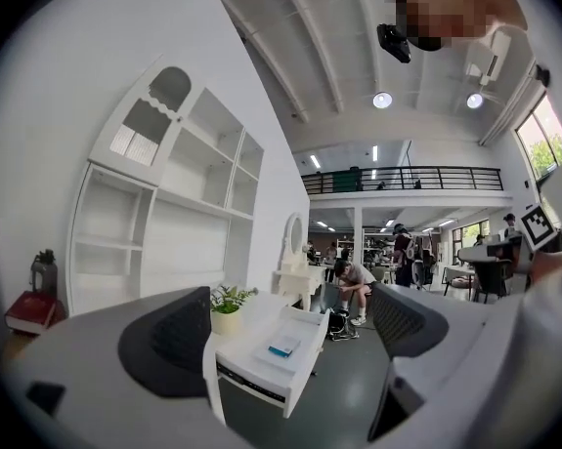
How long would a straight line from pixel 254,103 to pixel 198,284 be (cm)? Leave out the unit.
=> 180
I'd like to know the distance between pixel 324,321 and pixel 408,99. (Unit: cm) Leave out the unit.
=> 682
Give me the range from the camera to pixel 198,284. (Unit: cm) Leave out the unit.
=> 93
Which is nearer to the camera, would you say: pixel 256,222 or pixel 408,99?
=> pixel 256,222
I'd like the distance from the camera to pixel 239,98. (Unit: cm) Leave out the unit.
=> 113
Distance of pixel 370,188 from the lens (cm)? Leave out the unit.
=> 431
